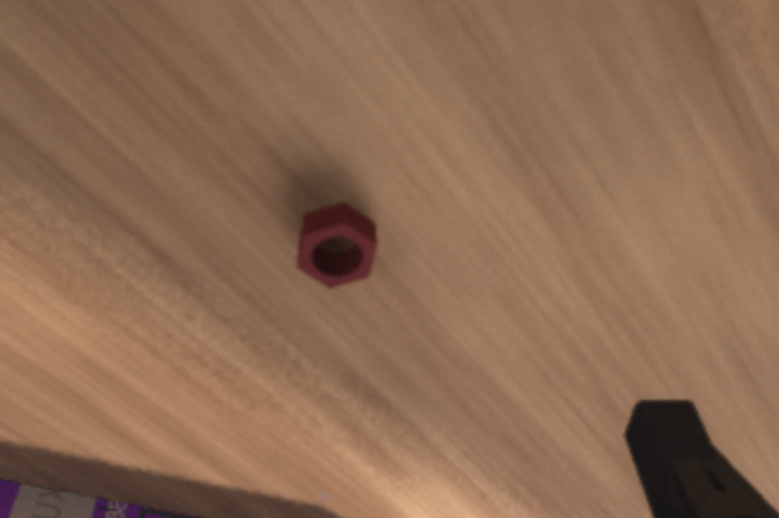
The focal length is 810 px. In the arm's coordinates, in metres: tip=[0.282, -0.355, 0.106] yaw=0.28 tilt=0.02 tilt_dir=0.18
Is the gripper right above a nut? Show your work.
Nut: at (344, 261)
Where the gripper would land: (295, 310)
Error right in the picture ≈ 0.007 m
Error up in the picture ≈ 0.011 m
Picture right, in the arm's axes = (cos(yaw), sin(yaw)) = (cos(0.28), sin(0.28)) = (0.961, 0.276)
Picture up, in the arm's axes = (-sin(yaw), cos(yaw)) = (-0.276, 0.961)
Move = error right × picture right + error up × picture up = 0.007 × (0.961, 0.276) + 0.011 × (-0.276, 0.961) = (0.004, 0.013) m
Target = tip + move = (0.282, -0.355) + (0.004, 0.013) = (0.286, -0.342) m
Length of the move = √(0.004² + 0.013²) = 0.014 m
Lined up (within 0.02 m)? 0.014 < 0.02, so yes
